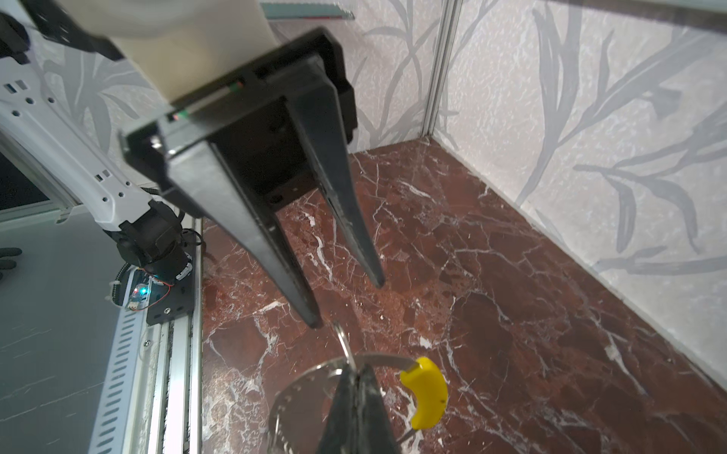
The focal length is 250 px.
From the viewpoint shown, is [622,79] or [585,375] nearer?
[585,375]

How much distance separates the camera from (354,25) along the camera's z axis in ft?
2.080

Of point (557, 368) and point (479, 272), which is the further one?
point (479, 272)

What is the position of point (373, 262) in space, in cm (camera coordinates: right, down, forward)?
(0.7, 1.2, 9.9)

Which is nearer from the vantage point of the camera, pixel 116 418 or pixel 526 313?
pixel 116 418

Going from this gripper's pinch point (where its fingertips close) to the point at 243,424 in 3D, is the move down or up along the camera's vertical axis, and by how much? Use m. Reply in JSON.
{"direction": "down", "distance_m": 0.197}

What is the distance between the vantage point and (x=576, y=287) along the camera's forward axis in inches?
18.87

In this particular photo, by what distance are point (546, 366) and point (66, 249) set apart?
0.924 meters

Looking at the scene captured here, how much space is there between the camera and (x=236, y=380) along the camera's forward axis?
379mm

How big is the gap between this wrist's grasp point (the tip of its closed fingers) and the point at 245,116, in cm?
10.2

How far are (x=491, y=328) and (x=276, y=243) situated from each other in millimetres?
448

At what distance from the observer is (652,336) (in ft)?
1.380

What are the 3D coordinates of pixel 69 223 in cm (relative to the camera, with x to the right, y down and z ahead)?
(-65.3, -1.2, 58.7)

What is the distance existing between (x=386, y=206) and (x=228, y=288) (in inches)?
14.98

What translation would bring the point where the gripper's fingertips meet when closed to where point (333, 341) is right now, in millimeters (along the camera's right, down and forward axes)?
(-33, 121, 322)

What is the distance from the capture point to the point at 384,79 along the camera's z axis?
0.743 m

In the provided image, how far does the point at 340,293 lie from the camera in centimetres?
47.3

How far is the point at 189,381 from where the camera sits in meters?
0.384

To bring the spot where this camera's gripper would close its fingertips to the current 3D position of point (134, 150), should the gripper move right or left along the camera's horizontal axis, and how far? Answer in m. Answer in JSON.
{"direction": "left", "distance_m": 0.090}

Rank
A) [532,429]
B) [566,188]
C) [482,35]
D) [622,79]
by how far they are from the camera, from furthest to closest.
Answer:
[482,35] → [566,188] → [622,79] → [532,429]

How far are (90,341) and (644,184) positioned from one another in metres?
0.945

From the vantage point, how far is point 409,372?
123 mm

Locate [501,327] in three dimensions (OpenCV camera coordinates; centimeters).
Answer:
(24.9, 15.6, 43.0)

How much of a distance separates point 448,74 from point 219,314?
2.723 feet

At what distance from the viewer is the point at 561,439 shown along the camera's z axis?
13.14 inches

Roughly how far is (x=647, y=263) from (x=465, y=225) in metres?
0.301

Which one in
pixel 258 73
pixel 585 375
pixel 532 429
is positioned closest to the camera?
pixel 258 73
